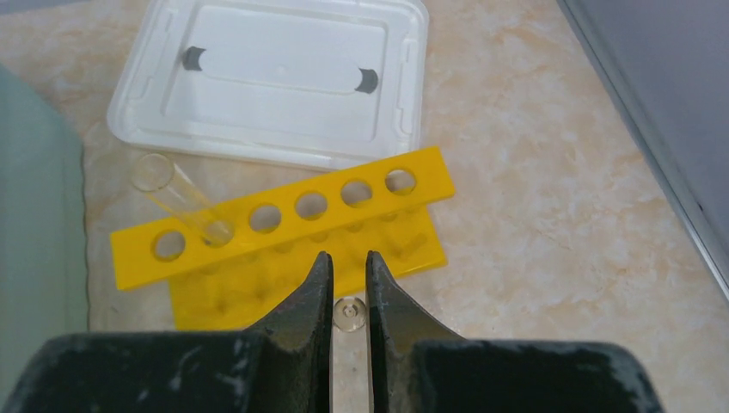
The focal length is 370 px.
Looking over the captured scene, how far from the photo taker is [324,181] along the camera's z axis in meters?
0.256

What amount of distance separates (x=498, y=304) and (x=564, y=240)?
0.297ft

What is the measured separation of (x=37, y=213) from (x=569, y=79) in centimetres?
49.9

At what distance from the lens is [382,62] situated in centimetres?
39.3

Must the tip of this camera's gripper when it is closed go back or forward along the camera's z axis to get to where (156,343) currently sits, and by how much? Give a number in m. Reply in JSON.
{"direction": "back", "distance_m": 0.115}

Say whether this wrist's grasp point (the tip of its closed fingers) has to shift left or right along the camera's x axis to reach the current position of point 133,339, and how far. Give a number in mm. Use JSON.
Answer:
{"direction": "left", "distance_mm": 18}

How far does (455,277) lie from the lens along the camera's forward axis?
331 mm

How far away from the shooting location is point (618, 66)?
408 mm

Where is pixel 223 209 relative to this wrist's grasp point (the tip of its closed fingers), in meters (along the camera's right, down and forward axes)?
(-0.090, -0.020, 0.098)

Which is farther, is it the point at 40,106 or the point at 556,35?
the point at 556,35

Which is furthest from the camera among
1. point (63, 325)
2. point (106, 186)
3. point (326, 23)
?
point (326, 23)

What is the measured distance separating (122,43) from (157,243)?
0.893 feet

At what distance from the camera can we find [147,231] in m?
0.240

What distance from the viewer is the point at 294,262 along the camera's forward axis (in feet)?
1.036

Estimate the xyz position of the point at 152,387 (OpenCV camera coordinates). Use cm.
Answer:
(-1.8, 1.5, 3.2)

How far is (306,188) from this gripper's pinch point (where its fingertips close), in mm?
117

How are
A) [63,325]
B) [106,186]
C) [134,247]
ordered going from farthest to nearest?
[106,186]
[63,325]
[134,247]

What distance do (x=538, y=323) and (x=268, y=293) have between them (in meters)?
0.233

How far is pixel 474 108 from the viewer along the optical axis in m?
0.385

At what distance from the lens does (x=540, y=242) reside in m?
0.345

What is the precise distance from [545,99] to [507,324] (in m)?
0.239

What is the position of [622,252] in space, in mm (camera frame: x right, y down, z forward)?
(242, 41, 346)

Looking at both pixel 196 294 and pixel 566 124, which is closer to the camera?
pixel 196 294

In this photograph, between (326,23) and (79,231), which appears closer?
(79,231)

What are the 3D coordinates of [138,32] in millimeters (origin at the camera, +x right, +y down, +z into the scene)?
(-232, -181, 378)

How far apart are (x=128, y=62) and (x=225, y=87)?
98 mm

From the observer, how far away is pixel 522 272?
1.100 ft
